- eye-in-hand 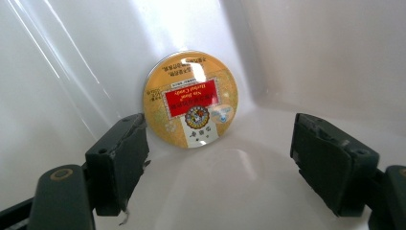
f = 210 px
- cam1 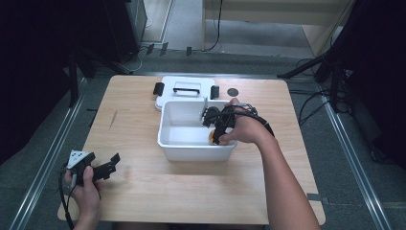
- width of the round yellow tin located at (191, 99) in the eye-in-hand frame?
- 6.8 cm.
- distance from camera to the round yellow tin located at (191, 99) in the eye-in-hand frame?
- 14.8 cm.
